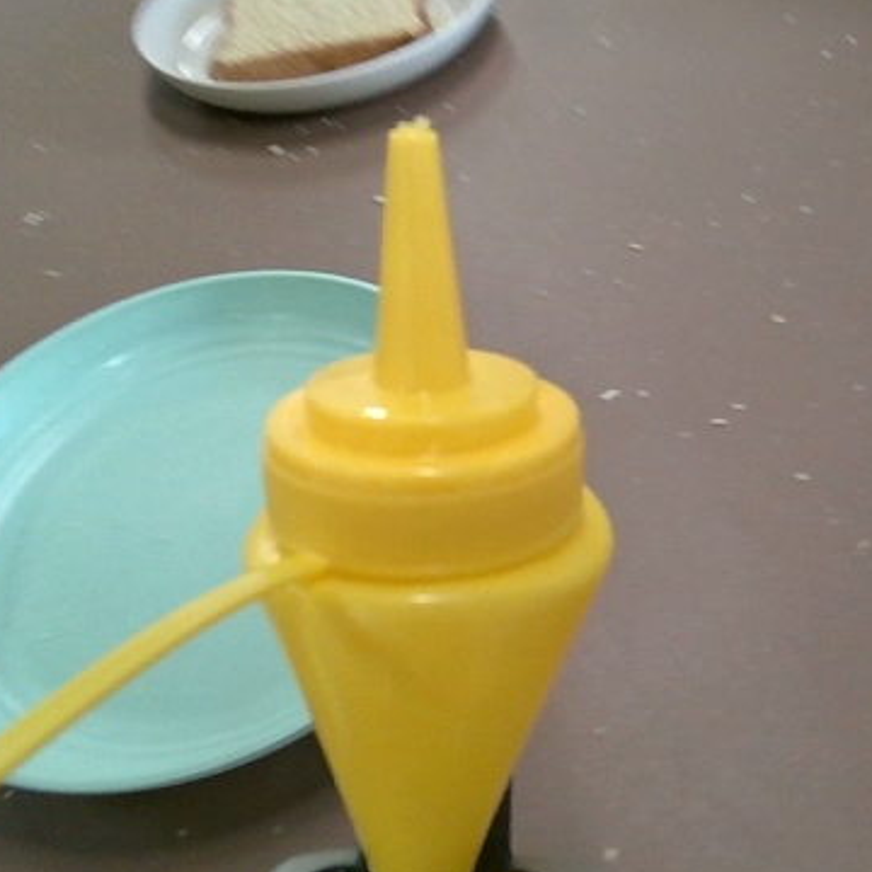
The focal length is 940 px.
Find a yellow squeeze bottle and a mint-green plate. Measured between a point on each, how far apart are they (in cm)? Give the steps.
Yellow squeeze bottle: at (425, 459), depth ≈ 9.8 cm
Mint-green plate: at (85, 495), depth ≈ 32.1 cm
Difference in the image plane ≈ 13.8 cm
Depth difference = 32.1 − 9.8 = 22.3 cm
Total distance = √(difference in the image plane² + depth difference²) = √(13.8² + 22.3²) = 26.2 cm
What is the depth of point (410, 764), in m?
0.104
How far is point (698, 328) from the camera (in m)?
0.344
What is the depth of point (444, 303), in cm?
10.0
